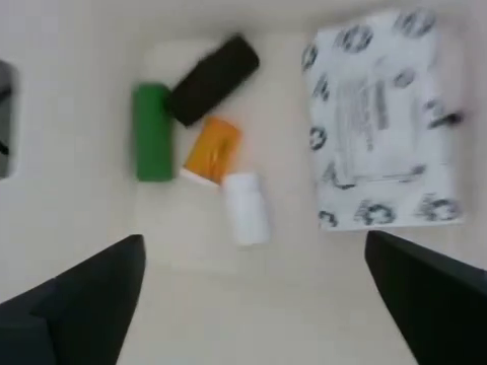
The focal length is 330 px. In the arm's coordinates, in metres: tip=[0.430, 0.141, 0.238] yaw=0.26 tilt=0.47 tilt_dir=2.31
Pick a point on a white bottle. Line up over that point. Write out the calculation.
White bottle: at (242, 207)
Going straight down, the gripper lands at: (286, 218)
Error right in the picture ≈ -0.045 m
Error up in the picture ≈ 0.012 m
Picture right, in the arm's axes = (cos(yaw), sin(yaw)) = (cos(0.26), sin(0.26)) = (0.966, 0.257)
Picture up, in the arm's axes = (-sin(yaw), cos(yaw)) = (-0.257, 0.966)
Move = error right × picture right + error up × picture up = -0.045 × (0.966, 0.257) + 0.012 × (-0.257, 0.966) = (-0.047, 0.000) m
New position = tip + move = (0.430, 0.141) + (-0.047, 0.000) = (0.383, 0.141) m
Length of the move = √((-0.047)² + 0.000²) = 0.047 m
Lined up already (within 0.02 m)? 0.047 ≥ 0.02, so no
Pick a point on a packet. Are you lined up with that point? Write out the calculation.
Packet: at (381, 122)
Going straight down, the gripper lands at: (286, 218)
Error right in the picture ≈ 0.083 m
Error up in the picture ≈ 0.084 m
Picture right, in the arm's axes = (cos(yaw), sin(yaw)) = (cos(0.26), sin(0.26)) = (0.966, 0.257)
Picture up, in the arm's axes = (-sin(yaw), cos(yaw)) = (-0.257, 0.966)
Move = error right × picture right + error up × picture up = 0.083 × (0.966, 0.257) + 0.084 × (-0.257, 0.966) = (0.059, 0.102) m
New position = tip + move = (0.430, 0.141) + (0.059, 0.102) = (0.489, 0.243) m
Length of the move = √(0.059² + 0.102²) = 0.118 m
Lined up (within 0.02 m)? 0.118 ≥ 0.02, so no
